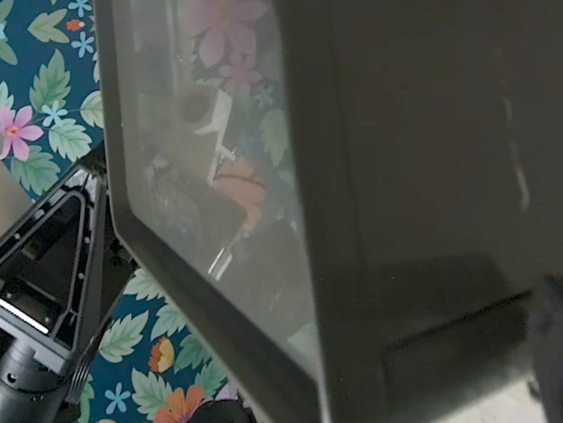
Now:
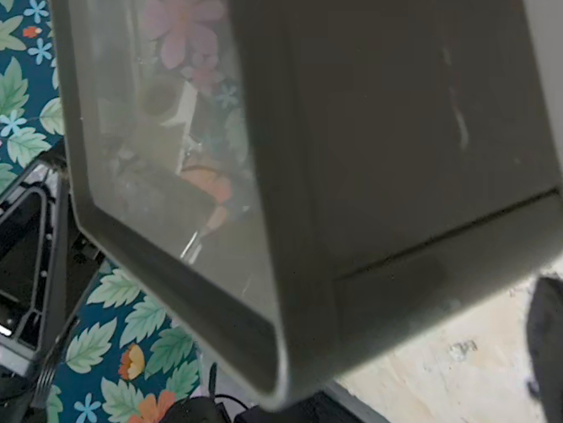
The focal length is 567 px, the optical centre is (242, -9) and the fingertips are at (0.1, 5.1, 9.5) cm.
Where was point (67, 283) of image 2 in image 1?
[102, 286]
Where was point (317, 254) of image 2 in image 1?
[361, 284]
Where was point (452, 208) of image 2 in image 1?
[510, 273]
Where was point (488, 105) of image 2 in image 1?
[550, 161]
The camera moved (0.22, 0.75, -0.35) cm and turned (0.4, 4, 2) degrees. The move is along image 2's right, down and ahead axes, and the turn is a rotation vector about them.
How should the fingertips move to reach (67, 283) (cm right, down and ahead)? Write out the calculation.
Same point in image 1: (102, 286)
Lens distortion: small
With the camera's turn undone = (102, 286) rotated by (-0.4, -4, -2) degrees = (69, 302)
Parallax in y = 302 - 283 = 19 px
Pixels from centre = 302 - (-9) = 311 px
Depth = (focal length * move down - pixels from centre * move ahead) / parallax = (567 * 0.75 - 311 * (-0.35)) / 19 = (425.25 - (-108.85)) / 19 = 534.1 / 19 = 28.1 cm
Right of the camera ≈ -8.8 cm
Down from the camera ≈ 13.5 cm
Offset = (right, down, depth) - fingertips = (-8.8, 13.5, 28.1) - (0.1, 5.1, 9.5) = (-8.9, 8.4, 18.6) cm
If I closed now, would that point be between the fingertips? no
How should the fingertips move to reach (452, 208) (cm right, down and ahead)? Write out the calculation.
Same point in image 1: (510, 273)
Lens distortion: small
With the camera's turn undone = (510, 273) rotated by (-0.4, -4, -2) degrees = (473, 261)
Parallax in y = 261 - 208 = 53 px
Pixels from centre = 261 - (-9) = 270 px
Depth = (focal length * move down - pixels from centre * move ahead) / parallax = (567 * 0.75 - 270 * (-0.35)) / 53 = (425.25 - (-94.5)) / 53 = 519.75 / 53 = 9.8 cm
Right of the camera ≈ 3.6 cm
Down from the camera ≈ 3.5 cm
Offset = (right, down, depth) - fingertips = (3.6, 3.5, 9.8) - (0.1, 5.1, 9.5) = (3.5, -1.6, 0.3) cm
If I closed now, would that point be between the fingertips? maybe
